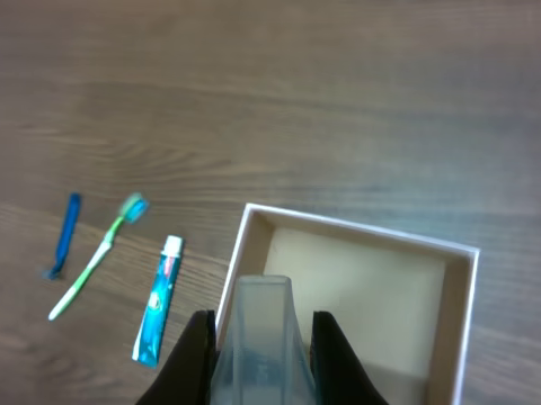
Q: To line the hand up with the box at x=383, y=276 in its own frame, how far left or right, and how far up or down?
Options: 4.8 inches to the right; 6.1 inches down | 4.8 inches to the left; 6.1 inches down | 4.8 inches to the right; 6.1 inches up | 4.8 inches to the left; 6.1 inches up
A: 4.8 inches to the right; 6.1 inches down
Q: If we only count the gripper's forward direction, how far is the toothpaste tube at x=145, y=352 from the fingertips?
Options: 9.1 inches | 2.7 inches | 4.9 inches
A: 9.1 inches
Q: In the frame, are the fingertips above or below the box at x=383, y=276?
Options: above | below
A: below
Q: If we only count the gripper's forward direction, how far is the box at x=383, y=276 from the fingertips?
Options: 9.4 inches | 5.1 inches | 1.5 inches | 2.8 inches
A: 9.4 inches
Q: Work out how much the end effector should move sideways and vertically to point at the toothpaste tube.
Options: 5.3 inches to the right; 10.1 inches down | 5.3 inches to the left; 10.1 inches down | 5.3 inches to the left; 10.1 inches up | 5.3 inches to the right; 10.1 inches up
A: 5.3 inches to the left; 10.1 inches down
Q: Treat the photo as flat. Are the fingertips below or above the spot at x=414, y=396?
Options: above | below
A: above
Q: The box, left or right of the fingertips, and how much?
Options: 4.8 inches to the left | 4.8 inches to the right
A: 4.8 inches to the right
